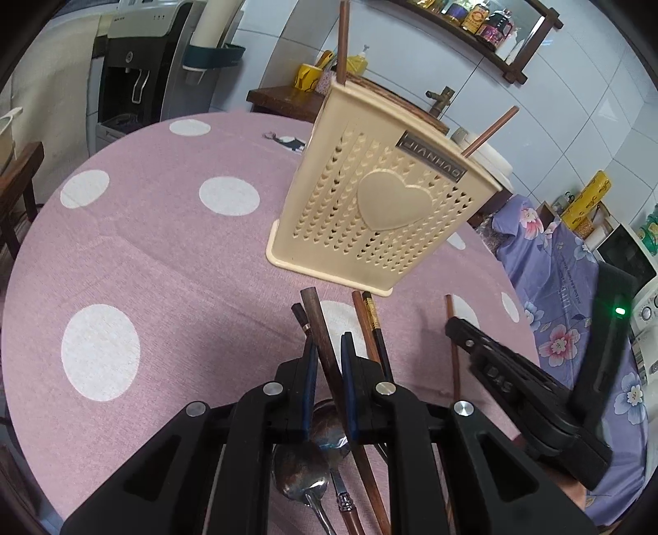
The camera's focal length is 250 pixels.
Find the depth of point (300, 171). Answer in inches. No need to be exact. -> 6 inches.
Hey, which is nearer the camera, point (370, 231) or point (177, 143)? -> Point (370, 231).
Need the farther of point (393, 421) and point (423, 236) from the camera. -> Point (423, 236).
How much distance lies between point (120, 239) and point (423, 236), point to point? Answer in inches. No need to be exact. -> 10 inches.
Report the depth value at point (120, 222). Answer in inches. No need to be exact. -> 7 inches.
Estimate how far from the lens point (120, 239) is. Answer in inches. No need to be exact. -> 6 inches.
Could you work out the distance between point (120, 222) and point (300, 171)? Answer in inches. No need to be exact. -> 7 inches.
